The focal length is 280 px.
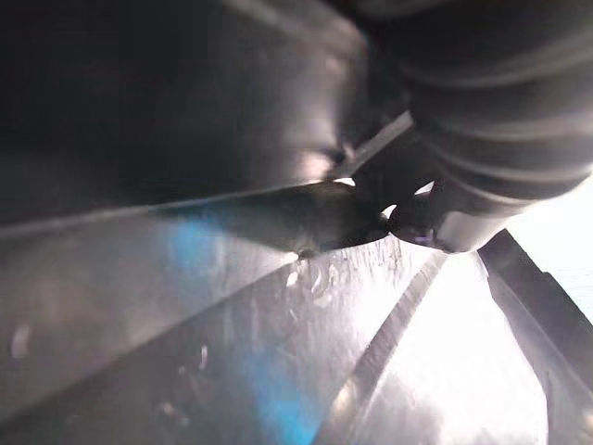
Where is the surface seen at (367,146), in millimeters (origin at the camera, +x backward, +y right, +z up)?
(-84, 19, 25)

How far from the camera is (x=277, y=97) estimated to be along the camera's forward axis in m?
0.06

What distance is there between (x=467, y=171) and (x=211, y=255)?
63 millimetres

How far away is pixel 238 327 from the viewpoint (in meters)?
0.07

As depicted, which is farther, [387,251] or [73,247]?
[387,251]

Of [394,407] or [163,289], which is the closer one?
[163,289]

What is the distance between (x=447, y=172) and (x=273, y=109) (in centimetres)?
4.4

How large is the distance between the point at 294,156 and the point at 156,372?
6.3 centimetres

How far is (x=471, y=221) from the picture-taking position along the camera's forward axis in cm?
7.6

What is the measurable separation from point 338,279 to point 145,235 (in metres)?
0.06

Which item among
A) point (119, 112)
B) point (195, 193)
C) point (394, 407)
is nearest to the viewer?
point (119, 112)

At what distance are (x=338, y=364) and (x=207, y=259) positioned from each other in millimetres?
52

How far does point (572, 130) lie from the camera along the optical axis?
0.05 meters

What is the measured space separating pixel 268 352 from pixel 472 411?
0.08 meters

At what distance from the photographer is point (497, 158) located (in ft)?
0.20

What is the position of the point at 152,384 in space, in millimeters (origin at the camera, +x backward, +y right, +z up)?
(-61, -33, -33)

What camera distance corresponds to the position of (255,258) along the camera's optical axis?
3.01 inches

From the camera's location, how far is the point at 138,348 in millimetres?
62

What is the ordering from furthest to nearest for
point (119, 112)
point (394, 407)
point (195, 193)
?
point (394, 407), point (195, 193), point (119, 112)

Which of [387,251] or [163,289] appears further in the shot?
[387,251]

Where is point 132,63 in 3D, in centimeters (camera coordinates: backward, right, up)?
(-4.2, -2.6, 2.5)

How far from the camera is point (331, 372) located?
0.09m

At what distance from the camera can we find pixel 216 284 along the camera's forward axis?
0.224ft
